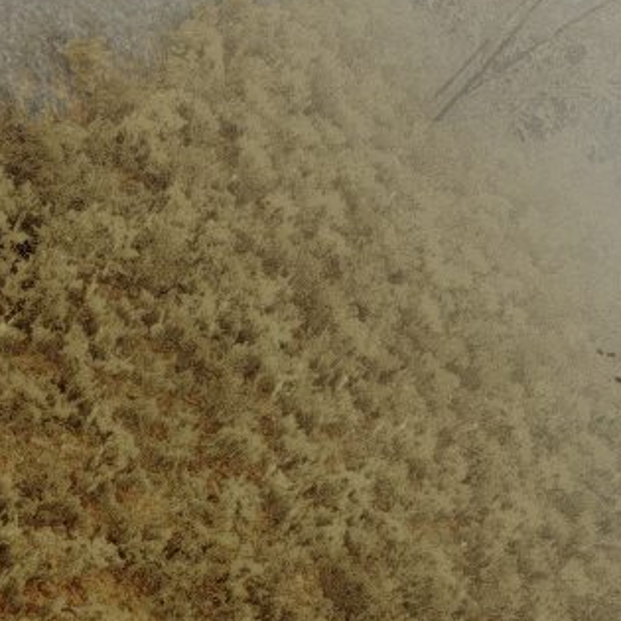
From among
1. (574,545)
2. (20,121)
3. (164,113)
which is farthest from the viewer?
(574,545)

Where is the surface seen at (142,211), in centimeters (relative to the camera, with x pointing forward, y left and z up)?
(617, 153, 85)

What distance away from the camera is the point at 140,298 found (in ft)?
20.1

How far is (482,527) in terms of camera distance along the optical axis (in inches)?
278

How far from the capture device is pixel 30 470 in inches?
173

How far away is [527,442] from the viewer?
8.48 m

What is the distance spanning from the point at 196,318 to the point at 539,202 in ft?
42.5

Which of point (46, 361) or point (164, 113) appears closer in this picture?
point (46, 361)

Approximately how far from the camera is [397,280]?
9873 mm

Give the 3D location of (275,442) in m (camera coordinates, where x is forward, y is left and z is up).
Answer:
(6.25, 0.35, -1.36)

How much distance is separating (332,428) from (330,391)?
44 cm

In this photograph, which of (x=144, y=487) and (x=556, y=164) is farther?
(x=556, y=164)

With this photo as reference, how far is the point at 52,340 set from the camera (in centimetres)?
518

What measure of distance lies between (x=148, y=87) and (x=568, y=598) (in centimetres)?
794

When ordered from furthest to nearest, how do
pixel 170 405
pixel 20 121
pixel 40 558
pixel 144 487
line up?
pixel 20 121, pixel 170 405, pixel 144 487, pixel 40 558

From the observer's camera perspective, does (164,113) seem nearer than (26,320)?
No

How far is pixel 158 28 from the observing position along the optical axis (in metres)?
9.09

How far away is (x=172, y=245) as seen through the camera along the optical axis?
636 cm

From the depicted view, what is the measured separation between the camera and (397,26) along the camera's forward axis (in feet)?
55.0

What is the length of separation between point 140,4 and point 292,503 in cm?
675

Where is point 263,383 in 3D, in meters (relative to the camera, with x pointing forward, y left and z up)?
(6.60, 0.48, -0.80)

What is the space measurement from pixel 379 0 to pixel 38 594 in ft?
59.4

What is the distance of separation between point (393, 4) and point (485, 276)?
1134 cm
